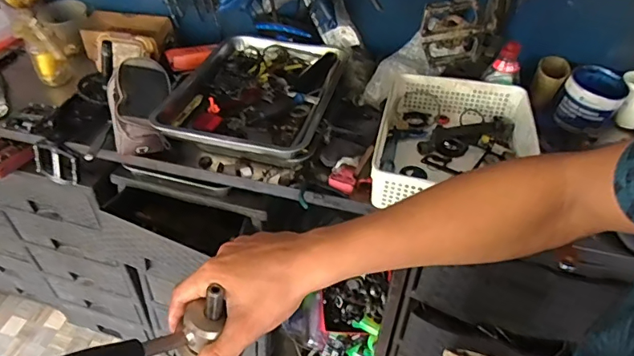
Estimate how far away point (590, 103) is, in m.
0.865
